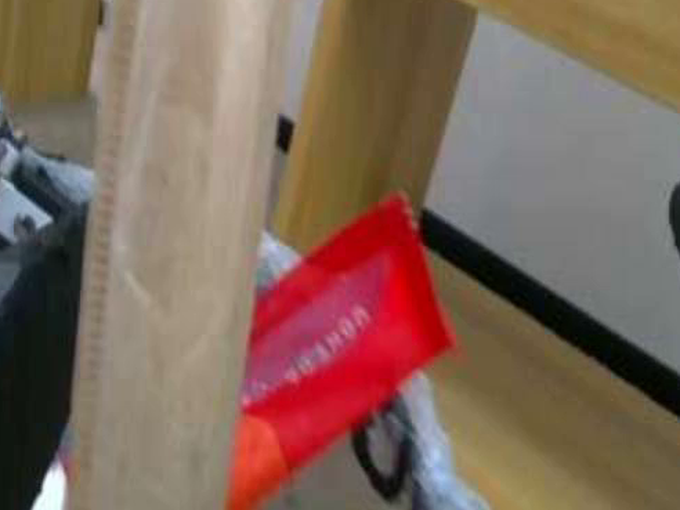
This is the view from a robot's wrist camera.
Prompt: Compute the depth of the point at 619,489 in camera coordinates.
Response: roughly 64.5 centimetres

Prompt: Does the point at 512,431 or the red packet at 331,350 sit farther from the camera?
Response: the point at 512,431

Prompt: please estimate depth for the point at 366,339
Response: roughly 16.6 centimetres

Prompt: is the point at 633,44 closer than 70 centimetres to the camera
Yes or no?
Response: yes

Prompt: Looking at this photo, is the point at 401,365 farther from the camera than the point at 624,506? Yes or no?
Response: no

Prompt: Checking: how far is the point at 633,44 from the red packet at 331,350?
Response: roughly 35.7 centimetres

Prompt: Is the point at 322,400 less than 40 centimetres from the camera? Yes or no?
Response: yes

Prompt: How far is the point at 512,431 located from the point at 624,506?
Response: roughly 11.2 centimetres

